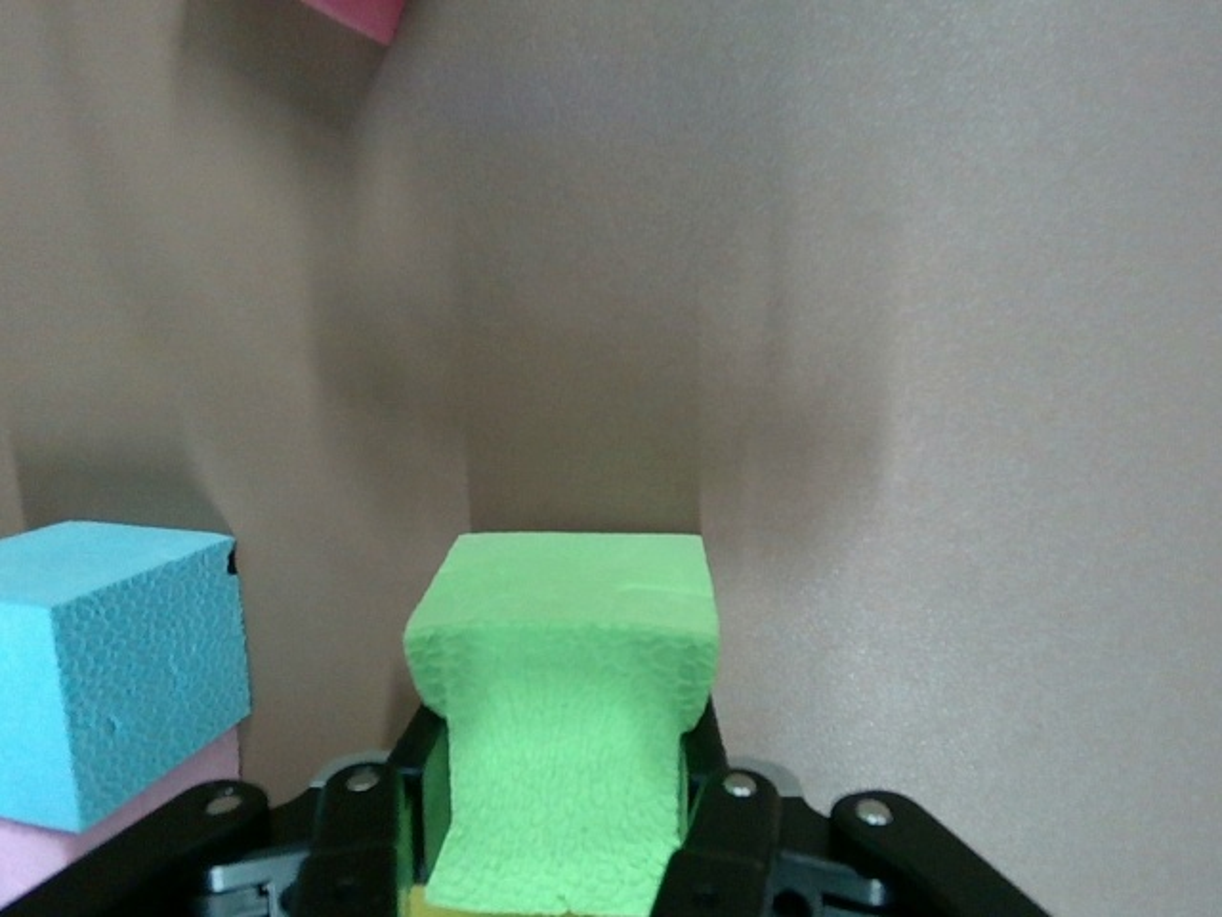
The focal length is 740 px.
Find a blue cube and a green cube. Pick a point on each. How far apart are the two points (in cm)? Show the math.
Blue cube: pixel (115, 671), depth: about 18.1 cm
Green cube: pixel (566, 725), depth: about 14.3 cm
Difference in the image plane: about 11.4 cm
Depth difference = 18.1 - 14.3 = 3.8 cm
Straight-line distance = sqrt(difference in the image plane^2 + depth difference^2) = sqrt(11.4^2 + 3.8^2) = 12.0 cm
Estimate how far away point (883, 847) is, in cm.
10.0
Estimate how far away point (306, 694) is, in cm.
22.4
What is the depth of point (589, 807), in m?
0.145
